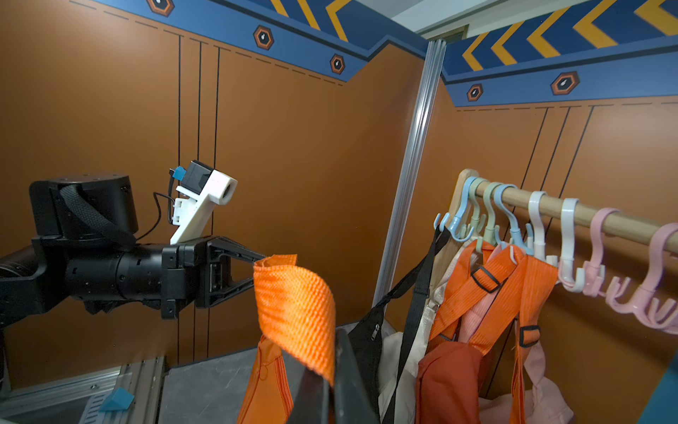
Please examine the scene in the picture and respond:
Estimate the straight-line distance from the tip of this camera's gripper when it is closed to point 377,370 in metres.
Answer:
0.556

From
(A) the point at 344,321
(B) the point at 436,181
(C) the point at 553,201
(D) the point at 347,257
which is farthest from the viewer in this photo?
(A) the point at 344,321

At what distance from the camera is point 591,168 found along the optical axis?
0.467 meters

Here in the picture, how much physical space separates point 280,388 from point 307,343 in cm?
12.0

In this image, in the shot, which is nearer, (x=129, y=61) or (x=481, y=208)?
(x=129, y=61)

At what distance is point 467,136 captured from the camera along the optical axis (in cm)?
68.7

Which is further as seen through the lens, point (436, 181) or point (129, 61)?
point (436, 181)

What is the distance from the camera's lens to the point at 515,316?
401mm

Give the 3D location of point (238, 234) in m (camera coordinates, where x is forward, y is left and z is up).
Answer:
(0.645, 0.255, -0.069)

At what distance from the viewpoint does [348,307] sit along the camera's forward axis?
0.920 meters

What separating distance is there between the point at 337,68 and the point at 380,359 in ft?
2.283

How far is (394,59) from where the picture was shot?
2.365ft

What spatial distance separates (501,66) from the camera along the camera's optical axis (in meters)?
0.612

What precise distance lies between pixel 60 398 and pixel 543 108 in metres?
1.227

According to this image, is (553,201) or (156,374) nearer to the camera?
(553,201)

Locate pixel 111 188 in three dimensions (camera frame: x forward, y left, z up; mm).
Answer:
(226, 211, 16)

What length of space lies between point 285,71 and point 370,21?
0.930 feet

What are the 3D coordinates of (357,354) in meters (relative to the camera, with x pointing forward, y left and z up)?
(0.548, -0.060, -0.316)

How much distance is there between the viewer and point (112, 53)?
1.453 ft

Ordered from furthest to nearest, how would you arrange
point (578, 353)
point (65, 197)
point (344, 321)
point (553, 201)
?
point (344, 321), point (578, 353), point (553, 201), point (65, 197)

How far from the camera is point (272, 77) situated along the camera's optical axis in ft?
1.896

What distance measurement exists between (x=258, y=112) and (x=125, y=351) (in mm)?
651

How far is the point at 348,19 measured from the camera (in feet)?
2.045

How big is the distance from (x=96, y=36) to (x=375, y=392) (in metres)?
0.825

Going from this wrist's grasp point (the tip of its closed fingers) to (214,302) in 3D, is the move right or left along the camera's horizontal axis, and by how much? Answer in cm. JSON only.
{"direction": "left", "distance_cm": 12.5}

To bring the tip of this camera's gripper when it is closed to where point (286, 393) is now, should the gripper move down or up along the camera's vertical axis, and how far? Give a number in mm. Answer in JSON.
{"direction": "down", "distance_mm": 75}

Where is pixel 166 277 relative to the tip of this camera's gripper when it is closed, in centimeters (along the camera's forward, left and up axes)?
(12.4, 15.3, -1.0)
